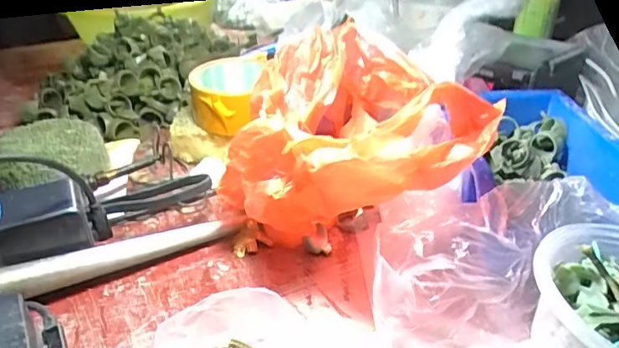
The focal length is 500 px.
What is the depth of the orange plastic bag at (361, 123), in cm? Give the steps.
Endpoints: (232, 138), (494, 138)
Real span ≈ 19.7 cm
Span in pixels = 494 − 232 = 262 px
Distance from the camera = focal length × real span / span in pixels = 500 × 19.7 / 262 = 37.6 cm
